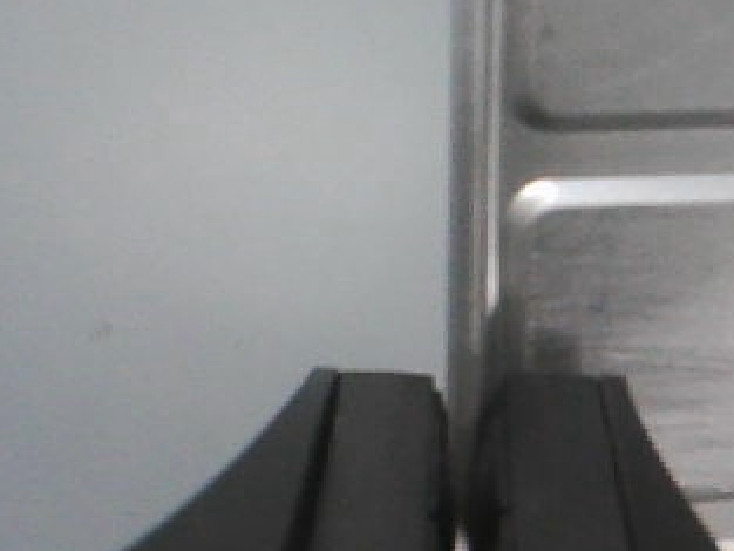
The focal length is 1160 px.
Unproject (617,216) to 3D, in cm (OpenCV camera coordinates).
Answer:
(2.7, -0.6, 12.5)

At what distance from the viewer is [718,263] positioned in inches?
5.08

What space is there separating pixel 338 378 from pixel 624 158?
40 millimetres

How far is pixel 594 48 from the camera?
12.0cm

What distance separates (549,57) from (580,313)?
0.029m

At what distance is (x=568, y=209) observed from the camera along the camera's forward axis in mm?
124

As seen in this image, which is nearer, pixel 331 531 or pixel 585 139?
pixel 331 531

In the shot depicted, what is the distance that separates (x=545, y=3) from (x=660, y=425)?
5.2 cm

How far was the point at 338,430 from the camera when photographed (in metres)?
0.106

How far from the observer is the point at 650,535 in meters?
0.089

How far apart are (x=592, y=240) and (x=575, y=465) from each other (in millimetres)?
35

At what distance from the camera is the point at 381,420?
108 mm

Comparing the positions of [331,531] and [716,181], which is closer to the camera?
[331,531]

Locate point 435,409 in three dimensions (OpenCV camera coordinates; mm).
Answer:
(7, 13, 111)

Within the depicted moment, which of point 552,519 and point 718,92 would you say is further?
point 718,92

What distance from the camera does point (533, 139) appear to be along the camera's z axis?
0.401 ft

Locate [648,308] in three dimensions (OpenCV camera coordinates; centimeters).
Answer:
(3.2, 0.4, 13.0)

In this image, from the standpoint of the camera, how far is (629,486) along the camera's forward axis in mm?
96

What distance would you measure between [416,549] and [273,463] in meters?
0.014

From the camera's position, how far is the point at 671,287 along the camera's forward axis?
0.130m
